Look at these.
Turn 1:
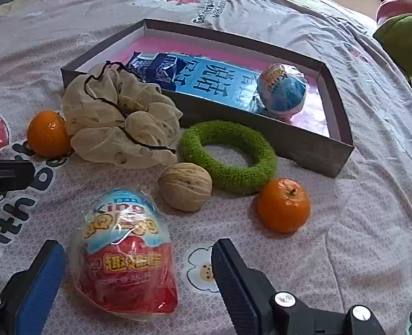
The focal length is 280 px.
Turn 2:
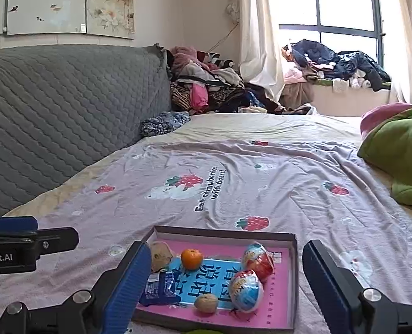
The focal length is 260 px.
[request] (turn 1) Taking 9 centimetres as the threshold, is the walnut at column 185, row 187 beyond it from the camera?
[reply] yep
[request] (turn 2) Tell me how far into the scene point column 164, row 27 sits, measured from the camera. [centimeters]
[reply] 230.1
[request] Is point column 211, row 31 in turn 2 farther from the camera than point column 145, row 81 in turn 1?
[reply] yep
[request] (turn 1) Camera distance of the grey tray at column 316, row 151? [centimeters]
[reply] 24.3
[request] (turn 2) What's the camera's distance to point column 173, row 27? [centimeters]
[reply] 250.1
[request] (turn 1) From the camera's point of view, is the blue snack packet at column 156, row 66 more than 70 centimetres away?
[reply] nope
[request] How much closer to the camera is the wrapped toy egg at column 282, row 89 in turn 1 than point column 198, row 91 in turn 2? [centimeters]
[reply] 173.4
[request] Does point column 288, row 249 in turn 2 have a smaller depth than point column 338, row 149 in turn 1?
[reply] nope
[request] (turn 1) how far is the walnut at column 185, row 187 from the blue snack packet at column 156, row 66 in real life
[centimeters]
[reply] 17.0
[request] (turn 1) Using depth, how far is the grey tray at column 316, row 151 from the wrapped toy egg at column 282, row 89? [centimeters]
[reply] 6.8
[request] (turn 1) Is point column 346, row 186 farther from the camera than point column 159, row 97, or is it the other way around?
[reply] point column 346, row 186
